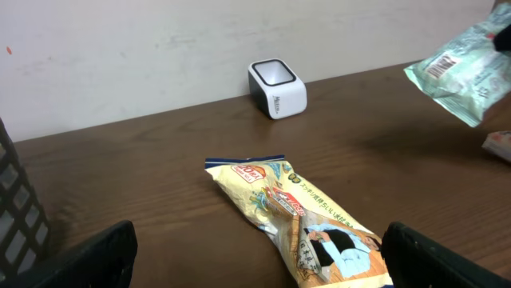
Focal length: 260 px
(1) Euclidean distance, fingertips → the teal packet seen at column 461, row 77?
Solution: 264 millimetres
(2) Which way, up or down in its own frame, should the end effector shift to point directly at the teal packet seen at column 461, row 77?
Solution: up
